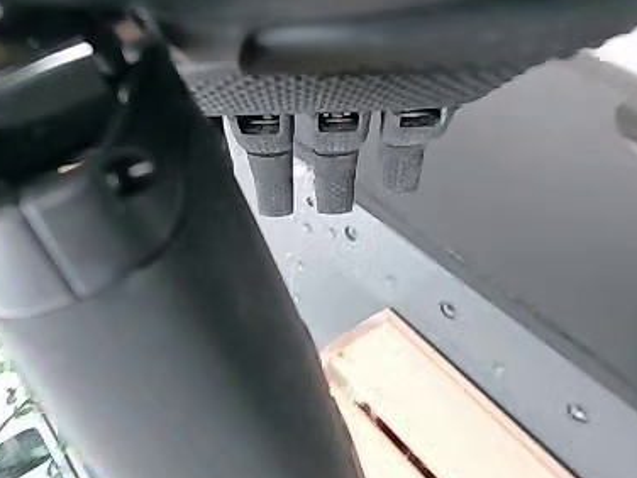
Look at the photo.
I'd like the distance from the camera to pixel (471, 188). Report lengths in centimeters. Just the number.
42.5
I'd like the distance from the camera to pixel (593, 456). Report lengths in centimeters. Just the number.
31.1
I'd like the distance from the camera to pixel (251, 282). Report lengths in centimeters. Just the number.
6.8
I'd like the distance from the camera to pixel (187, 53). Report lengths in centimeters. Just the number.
6.1
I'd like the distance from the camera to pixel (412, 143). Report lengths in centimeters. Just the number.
13.7
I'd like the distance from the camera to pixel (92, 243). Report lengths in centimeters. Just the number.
5.0
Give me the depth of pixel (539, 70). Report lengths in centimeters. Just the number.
58.3
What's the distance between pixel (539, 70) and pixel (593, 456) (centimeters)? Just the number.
41.9
